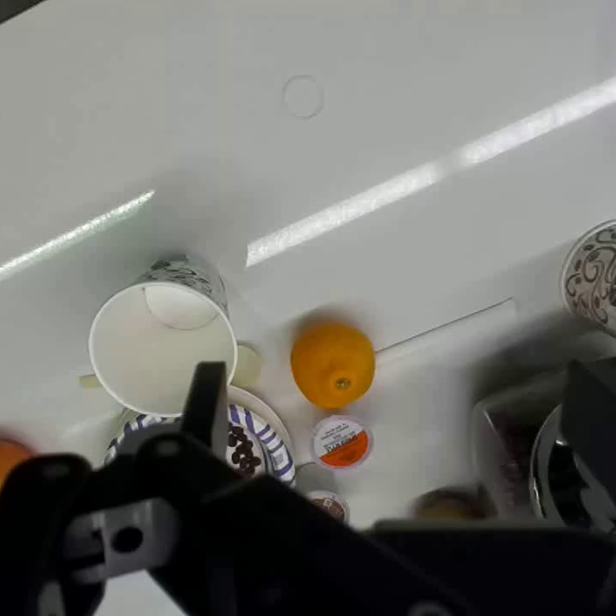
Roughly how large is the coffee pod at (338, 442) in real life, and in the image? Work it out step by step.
Real size ~ 4.4 cm
Edges: (313, 442), (371, 442)
Size in the image = 371 - 313 = 58 px
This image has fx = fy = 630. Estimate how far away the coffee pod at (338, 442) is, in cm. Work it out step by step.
Depth = focal length * real size / size in the image = 630 * 4.4 / 58 = 47.8 cm
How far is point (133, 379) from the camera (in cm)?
40.0
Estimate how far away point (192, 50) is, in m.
0.416
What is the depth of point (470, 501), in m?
0.542
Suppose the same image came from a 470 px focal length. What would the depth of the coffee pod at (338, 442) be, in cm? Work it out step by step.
Depth = focal length * real size / size in the image = 470 * 4.4 / 58 = 35.7 cm
